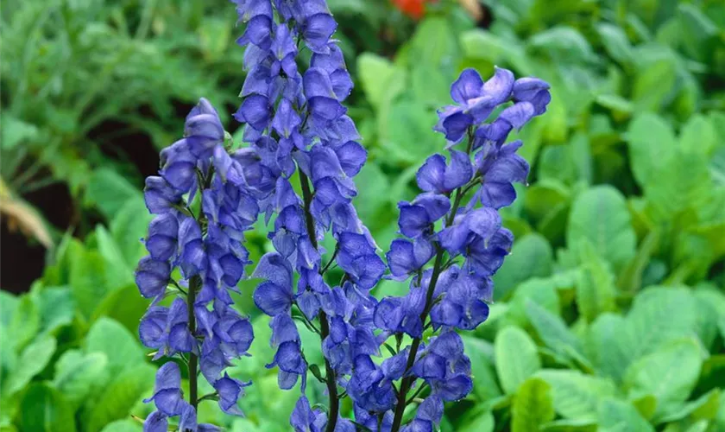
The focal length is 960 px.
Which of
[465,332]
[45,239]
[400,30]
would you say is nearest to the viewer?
[465,332]

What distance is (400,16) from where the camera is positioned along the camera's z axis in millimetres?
5688

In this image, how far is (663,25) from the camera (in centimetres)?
448

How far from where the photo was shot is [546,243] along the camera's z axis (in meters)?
2.58

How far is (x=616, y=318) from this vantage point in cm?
217

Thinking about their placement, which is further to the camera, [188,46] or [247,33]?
[188,46]

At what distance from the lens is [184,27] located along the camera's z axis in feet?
15.4

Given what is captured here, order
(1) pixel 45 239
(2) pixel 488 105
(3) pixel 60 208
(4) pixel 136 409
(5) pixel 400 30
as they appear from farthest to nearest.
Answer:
(5) pixel 400 30 > (3) pixel 60 208 > (1) pixel 45 239 > (4) pixel 136 409 > (2) pixel 488 105

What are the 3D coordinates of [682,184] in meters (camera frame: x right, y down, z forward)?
(0.94, -0.09, 2.81)

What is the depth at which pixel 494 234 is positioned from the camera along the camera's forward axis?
924 mm

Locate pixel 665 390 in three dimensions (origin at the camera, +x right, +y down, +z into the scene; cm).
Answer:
(62, 36, 196)

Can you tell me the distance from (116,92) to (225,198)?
351cm

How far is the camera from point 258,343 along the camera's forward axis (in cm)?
191

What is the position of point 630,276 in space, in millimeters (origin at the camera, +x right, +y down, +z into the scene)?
(741, 168, 2646)

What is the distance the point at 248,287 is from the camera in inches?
93.3

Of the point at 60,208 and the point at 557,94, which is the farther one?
the point at 60,208

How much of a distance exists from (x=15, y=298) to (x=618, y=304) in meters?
1.54

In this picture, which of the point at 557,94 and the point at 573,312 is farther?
the point at 557,94

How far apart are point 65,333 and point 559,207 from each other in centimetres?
143

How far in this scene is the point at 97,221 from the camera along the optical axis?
4.18 m

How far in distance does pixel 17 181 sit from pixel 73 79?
0.48 m

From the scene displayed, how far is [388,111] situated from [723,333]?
62.5 inches

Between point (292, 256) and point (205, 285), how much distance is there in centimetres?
13
